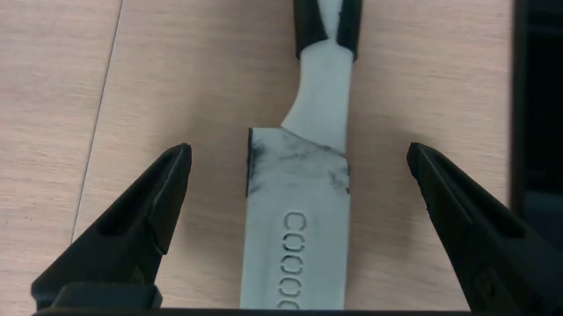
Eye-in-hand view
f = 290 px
Distance, the point at (186, 44) to the point at (153, 228), in inches? Roughly is fine.
5 in.
How much more distant from the viewpoint is the point at (79, 73) than the point at (153, 228), in inches? Roughly is fine.
3 in.
Depth of the point at (30, 55) from the viewer, in inches? Roughly is fine.
7 in.
How far from the point at (135, 90) is the point at (30, 55), in inches? Roughly is fine.
3 in.
